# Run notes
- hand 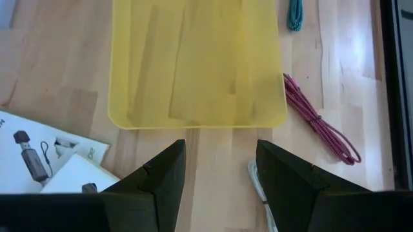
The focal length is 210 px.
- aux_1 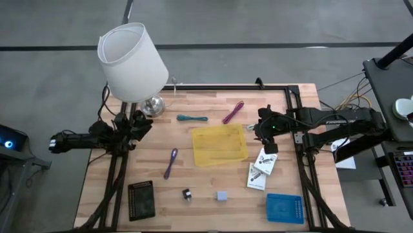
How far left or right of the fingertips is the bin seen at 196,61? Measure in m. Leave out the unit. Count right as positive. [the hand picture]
-0.023
